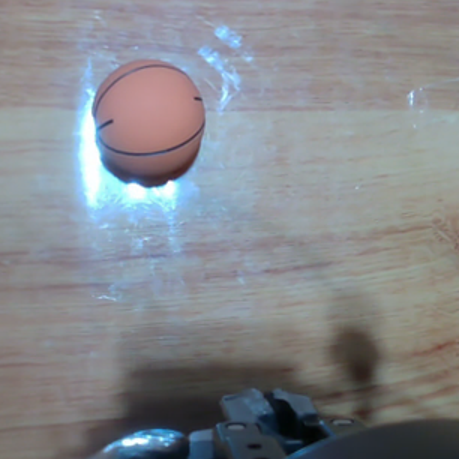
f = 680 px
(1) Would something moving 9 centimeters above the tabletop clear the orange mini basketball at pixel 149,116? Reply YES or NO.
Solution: YES
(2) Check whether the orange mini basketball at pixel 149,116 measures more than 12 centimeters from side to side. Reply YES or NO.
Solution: NO
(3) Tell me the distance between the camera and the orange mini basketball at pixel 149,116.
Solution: about 33.4 centimeters
